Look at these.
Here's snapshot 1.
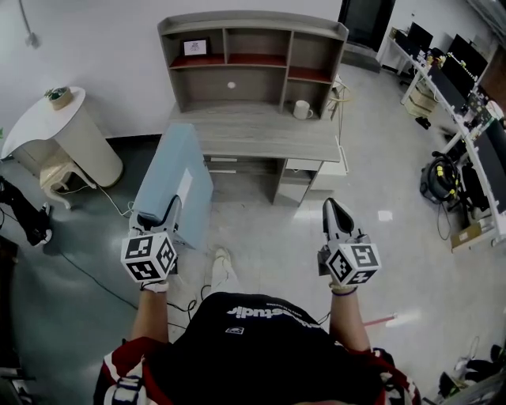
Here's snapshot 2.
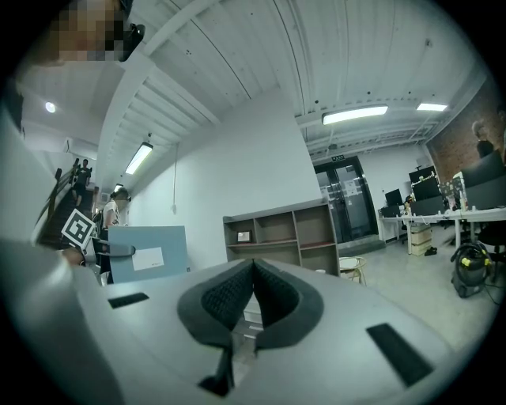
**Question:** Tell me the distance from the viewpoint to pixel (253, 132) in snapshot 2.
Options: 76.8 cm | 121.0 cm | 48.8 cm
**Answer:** 121.0 cm

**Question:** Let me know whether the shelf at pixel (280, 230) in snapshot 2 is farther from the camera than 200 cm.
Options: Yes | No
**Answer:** No

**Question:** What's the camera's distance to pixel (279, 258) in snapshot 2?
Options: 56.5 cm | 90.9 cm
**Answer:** 90.9 cm

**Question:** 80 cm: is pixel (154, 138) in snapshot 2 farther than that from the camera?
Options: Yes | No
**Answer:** Yes

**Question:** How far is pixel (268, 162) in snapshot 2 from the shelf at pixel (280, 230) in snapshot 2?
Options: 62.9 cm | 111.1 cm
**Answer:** 62.9 cm

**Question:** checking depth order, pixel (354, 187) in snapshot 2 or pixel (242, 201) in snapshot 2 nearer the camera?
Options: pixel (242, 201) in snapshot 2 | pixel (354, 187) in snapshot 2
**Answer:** pixel (242, 201) in snapshot 2

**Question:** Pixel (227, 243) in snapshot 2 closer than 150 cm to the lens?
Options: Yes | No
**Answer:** Yes

